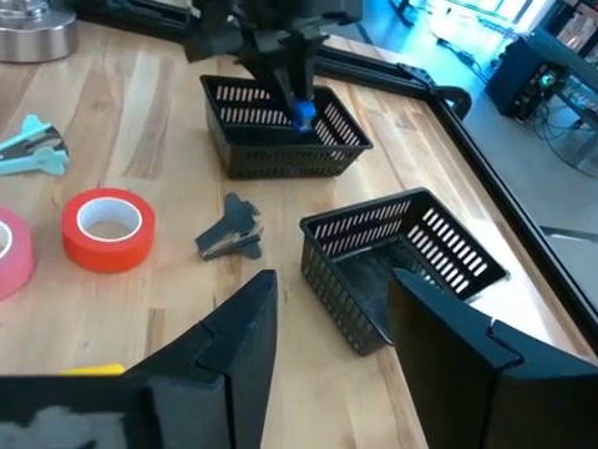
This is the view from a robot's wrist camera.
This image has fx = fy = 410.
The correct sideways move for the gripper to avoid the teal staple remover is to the right.
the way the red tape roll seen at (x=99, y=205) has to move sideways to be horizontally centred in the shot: right.
